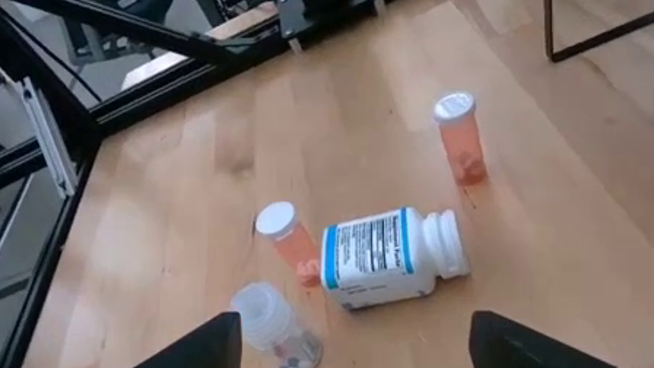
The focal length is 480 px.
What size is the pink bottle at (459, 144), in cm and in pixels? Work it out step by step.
True size ≈ 6.4 cm
Opposite edges: (452, 94), (466, 185)
Apparent size = sqrt((466 - 452)^2 + (185 - 94)^2) = 92 px
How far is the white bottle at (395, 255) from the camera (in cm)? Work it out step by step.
True size ≈ 8.0 cm
Opposite edges: (322, 274), (458, 240)
Apparent size = sqrt((458 - 322)^2 + (274 - 240)^2) = 140 px
Distance = focal length * true size / apparent size = 480 * 8.0 / 140 = 27.4 cm
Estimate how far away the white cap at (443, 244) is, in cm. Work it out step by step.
True size ≈ 3.8 cm
Opposite edges: (435, 213), (453, 277)
Apparent size = sqrt((453 - 435)^2 + (277 - 213)^2) = 66 px
Distance = focal length * true size / apparent size = 480 * 3.8 / 66 = 27.6 cm
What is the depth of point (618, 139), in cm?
30.3
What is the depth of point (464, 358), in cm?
25.5
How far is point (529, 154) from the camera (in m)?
0.326
